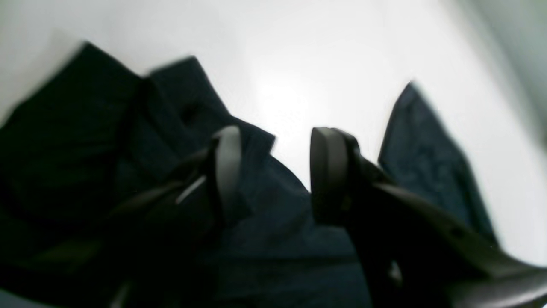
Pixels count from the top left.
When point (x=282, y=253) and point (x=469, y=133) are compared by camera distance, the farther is point (x=469, y=133).
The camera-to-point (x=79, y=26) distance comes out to 6.4 inches.
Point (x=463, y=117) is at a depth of 15.0 inches.
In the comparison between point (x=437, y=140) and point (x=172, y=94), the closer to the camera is point (x=172, y=94).
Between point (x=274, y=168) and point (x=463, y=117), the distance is 14.3 inches.
